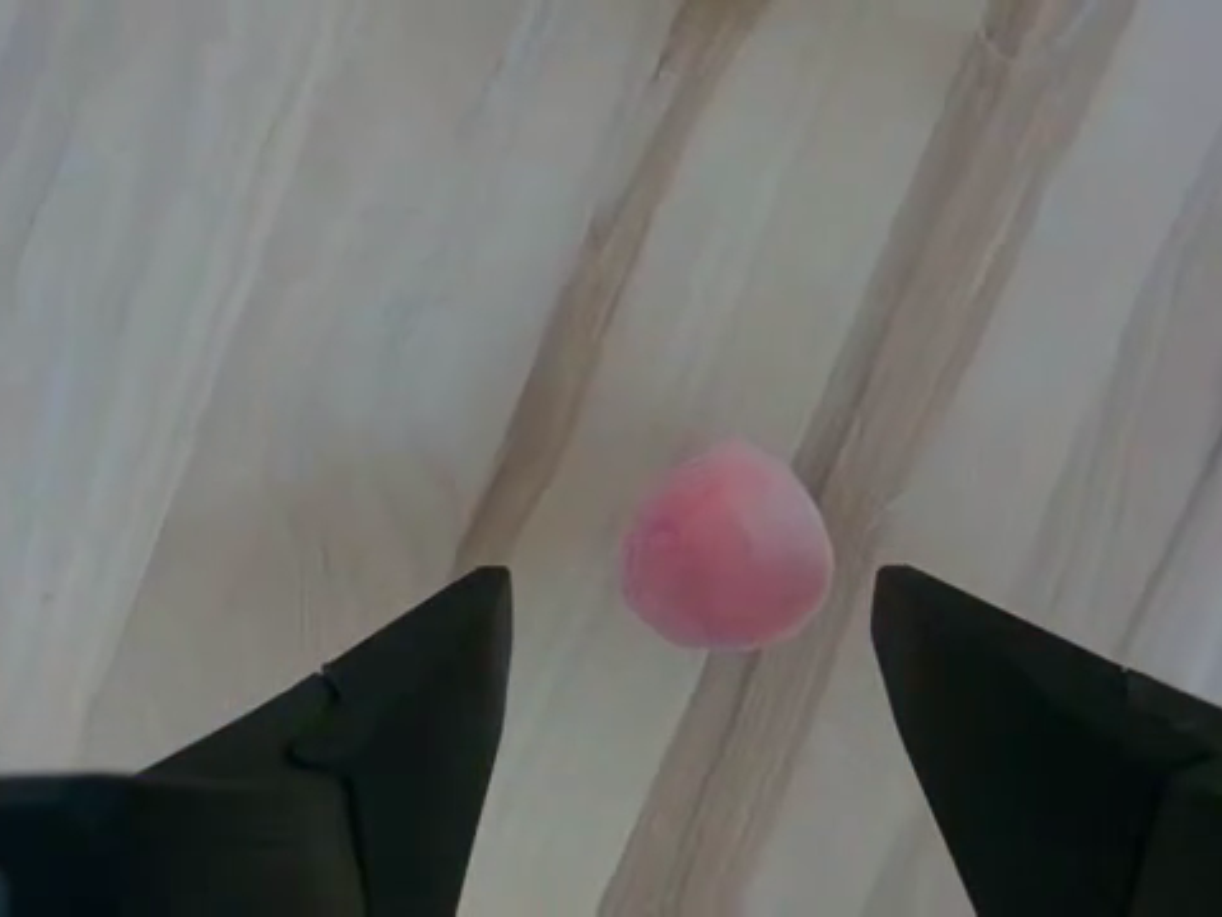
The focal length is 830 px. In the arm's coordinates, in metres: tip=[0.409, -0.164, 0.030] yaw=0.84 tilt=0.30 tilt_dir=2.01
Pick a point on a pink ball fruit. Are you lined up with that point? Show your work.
Pink ball fruit: pixel (729, 551)
Going straight down, the gripper lands at: (685, 591)
Offset right in the image ≈ 0.007 m
Offset up in the image ≈ 0.006 m
Image right, in the arm's axes = (cos(yaw), sin(yaw)) = (cos(0.84), sin(0.84)) = (0.667, 0.745)
Image up, in the arm's axes = (-sin(yaw), cos(yaw)) = (-0.745, 0.667)
Move = offset right · image right + offset up · image up = 0.007 · (0.667, 0.745) + 0.006 · (-0.745, 0.667) = (0.000, 0.009) m
New position = tip + move = (0.409, -0.164) + (0.000, 0.009) = (0.409, -0.155) m
Length of the move = √(0.000² + 0.009²) = 0.009 m
Lined up (within 0.02 m)? 0.009 < 0.02, so yes
